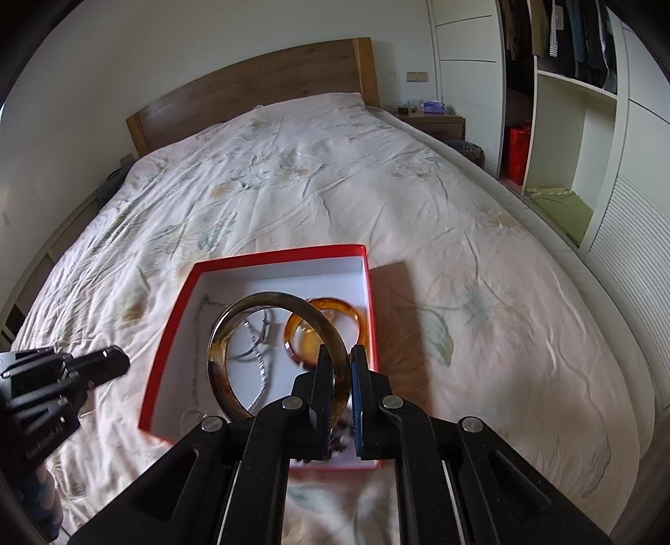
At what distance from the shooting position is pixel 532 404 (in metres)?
0.14

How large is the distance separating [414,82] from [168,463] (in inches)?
84.69

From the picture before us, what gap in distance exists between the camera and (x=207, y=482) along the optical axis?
42 mm

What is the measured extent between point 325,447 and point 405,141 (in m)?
0.67

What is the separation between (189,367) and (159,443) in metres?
0.09

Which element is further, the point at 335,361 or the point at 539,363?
the point at 539,363

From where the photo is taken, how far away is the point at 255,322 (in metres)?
0.26

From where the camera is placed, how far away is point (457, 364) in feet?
0.60

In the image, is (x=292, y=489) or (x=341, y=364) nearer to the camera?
(x=341, y=364)

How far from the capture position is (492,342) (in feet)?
0.61

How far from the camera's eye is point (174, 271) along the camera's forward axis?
340mm

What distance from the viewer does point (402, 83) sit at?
4.662 feet

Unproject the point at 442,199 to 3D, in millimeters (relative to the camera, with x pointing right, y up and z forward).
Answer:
(140, 119, 326)

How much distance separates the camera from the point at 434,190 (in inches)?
13.74

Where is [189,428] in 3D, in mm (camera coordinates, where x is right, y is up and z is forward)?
(-141, -133, 184)

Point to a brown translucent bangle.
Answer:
[279, 356]

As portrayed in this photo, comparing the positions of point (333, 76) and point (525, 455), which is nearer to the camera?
point (525, 455)
